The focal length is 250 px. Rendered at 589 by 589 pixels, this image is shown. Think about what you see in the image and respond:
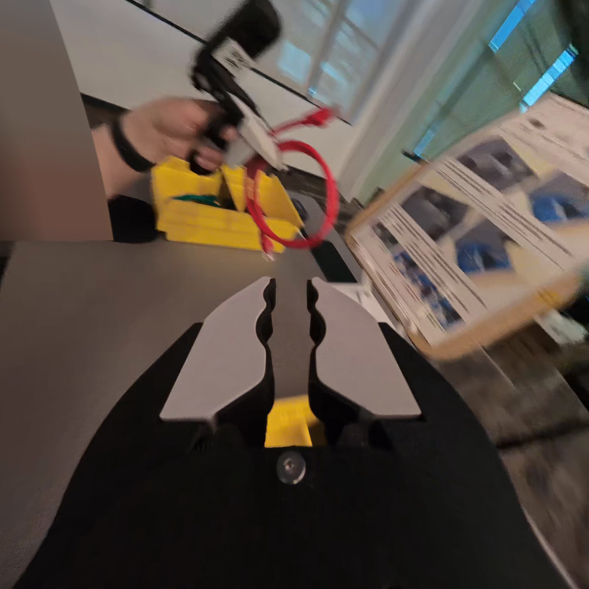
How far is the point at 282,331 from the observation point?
0.478 m

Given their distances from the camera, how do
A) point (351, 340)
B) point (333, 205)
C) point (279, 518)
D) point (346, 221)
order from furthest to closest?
1. point (346, 221)
2. point (333, 205)
3. point (351, 340)
4. point (279, 518)

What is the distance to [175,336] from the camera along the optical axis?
1.240 feet

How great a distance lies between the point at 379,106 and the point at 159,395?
13.086 feet

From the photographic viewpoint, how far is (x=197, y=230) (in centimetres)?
49.7

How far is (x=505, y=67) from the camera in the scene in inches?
134.77

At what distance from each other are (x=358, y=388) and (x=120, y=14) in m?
3.033

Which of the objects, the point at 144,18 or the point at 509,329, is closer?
the point at 509,329

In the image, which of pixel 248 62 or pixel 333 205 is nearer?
pixel 333 205

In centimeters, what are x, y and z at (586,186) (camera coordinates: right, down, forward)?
(42.8, -15.8, 36.3)

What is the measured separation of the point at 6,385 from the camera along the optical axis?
262mm

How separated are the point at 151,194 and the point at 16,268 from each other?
0.992 ft

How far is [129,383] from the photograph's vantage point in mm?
312

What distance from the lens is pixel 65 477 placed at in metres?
0.240

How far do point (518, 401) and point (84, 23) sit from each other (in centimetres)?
449.9

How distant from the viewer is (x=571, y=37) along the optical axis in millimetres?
3406

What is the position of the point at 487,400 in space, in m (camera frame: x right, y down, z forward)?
(1.489, 0.817, 1.905)

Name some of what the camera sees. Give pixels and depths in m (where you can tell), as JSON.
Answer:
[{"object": "yellow bin", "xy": [210, 223], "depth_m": 0.492}, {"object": "red cord", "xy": [321, 191]}, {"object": "grey table", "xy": [127, 302], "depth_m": 0.378}, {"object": "green cable", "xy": [197, 199]}]
